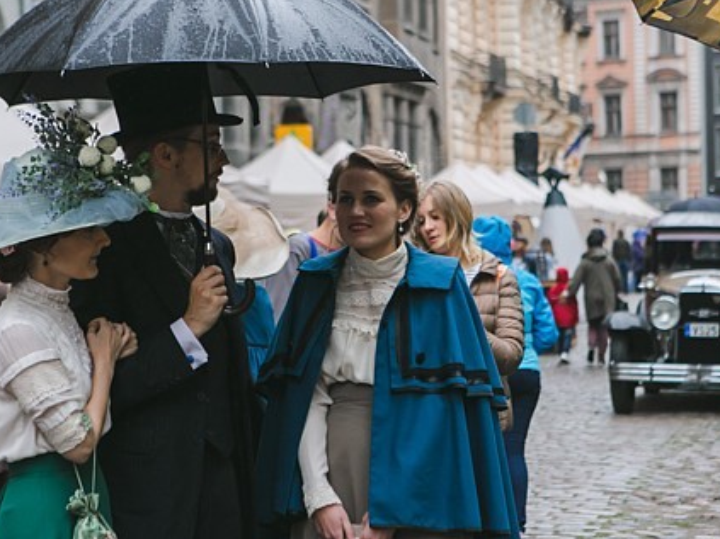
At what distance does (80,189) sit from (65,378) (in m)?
0.51

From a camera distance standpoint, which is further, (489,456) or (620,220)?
(620,220)

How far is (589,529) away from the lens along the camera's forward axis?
10.4 meters

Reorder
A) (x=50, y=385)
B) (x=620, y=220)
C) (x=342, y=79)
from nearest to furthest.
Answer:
(x=50, y=385), (x=342, y=79), (x=620, y=220)

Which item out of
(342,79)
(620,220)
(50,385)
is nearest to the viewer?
(50,385)

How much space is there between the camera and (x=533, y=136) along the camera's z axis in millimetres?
26727

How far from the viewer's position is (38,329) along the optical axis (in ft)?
14.4

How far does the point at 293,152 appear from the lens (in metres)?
19.8

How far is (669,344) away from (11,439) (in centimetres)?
1355

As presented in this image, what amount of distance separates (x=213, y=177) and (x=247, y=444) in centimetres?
79

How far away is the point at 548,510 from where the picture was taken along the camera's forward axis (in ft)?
36.6

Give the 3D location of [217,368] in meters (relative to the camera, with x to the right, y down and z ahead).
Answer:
(-0.40, 0.28, 4.79)

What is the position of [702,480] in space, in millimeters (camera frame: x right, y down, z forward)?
(2549, 1573, 12531)

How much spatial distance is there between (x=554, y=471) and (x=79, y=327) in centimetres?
891

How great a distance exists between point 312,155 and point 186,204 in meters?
15.0

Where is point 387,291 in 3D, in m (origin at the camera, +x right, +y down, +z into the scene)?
(0.08, 0.06, 4.88)

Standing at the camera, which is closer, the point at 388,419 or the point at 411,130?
the point at 388,419

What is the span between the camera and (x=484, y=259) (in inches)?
298

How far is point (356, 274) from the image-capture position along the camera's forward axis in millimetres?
4945

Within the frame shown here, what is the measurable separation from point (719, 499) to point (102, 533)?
7932 millimetres

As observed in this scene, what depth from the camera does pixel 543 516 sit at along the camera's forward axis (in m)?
10.9

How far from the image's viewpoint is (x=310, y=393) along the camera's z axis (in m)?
4.82
